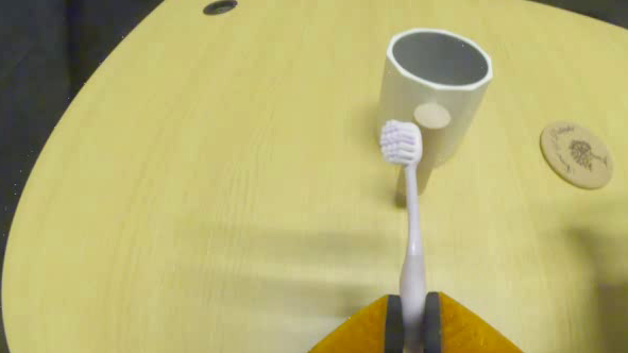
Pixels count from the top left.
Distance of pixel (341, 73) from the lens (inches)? 15 in.
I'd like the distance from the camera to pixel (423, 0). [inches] 19 in.
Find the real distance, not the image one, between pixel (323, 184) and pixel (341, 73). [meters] 0.17 m.
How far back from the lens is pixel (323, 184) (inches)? 11 in.
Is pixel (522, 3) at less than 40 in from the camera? Yes.
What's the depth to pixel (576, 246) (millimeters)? 229 mm.
